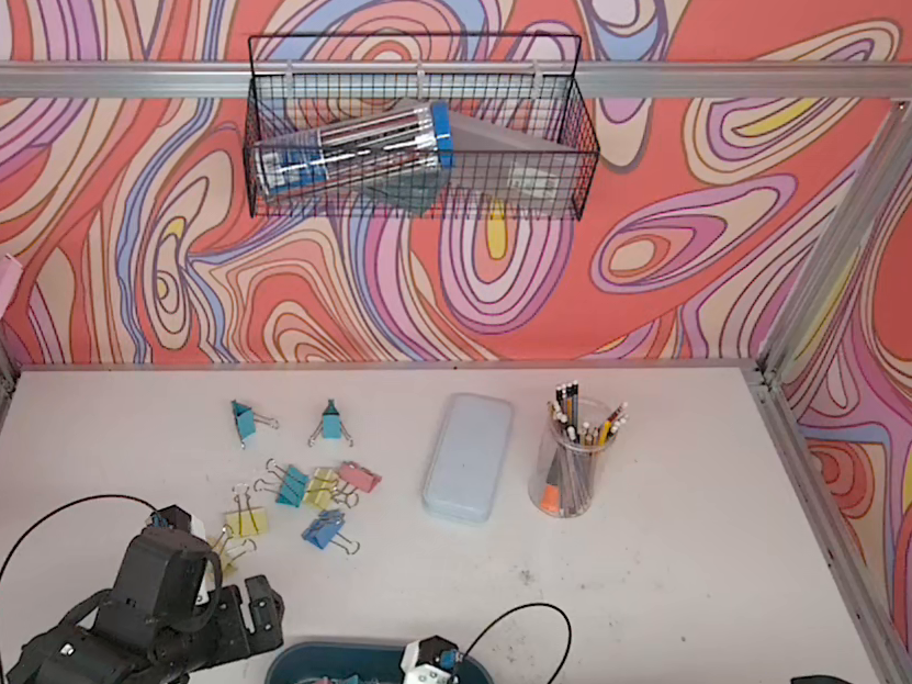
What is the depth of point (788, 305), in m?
1.198
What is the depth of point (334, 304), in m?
1.188
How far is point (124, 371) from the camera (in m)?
1.263
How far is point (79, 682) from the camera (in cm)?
53.9
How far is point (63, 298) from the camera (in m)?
1.167
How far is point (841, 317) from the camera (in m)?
1.108
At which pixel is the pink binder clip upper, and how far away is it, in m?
(363, 481), 1.079 m
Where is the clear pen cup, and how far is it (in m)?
(576, 435), 0.932 m
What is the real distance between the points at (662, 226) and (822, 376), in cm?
32.9
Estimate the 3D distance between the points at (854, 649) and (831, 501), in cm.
25.4
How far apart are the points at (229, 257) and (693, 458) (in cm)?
70.3
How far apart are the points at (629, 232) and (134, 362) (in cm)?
75.2
